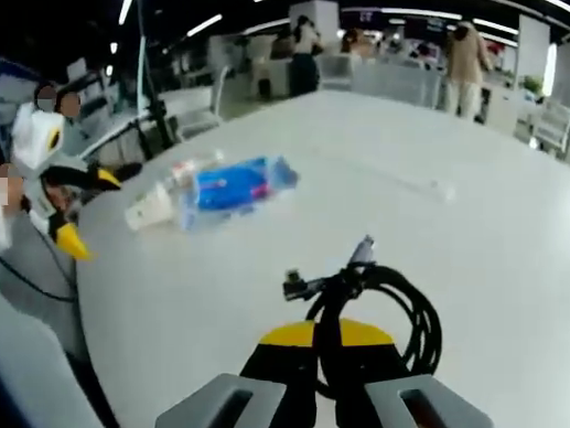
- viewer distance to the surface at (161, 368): 7.5 in.
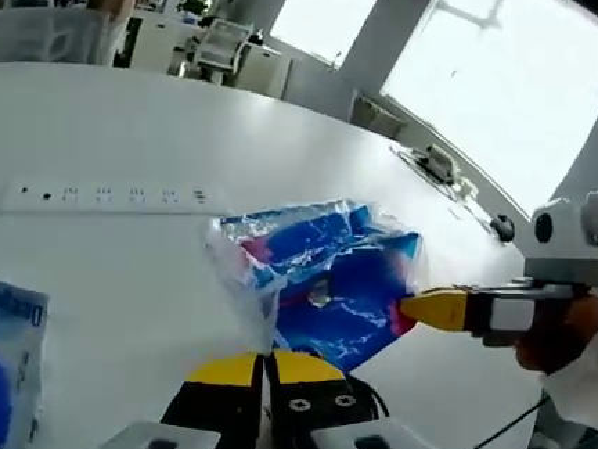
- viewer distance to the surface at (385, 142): 51.6 in.
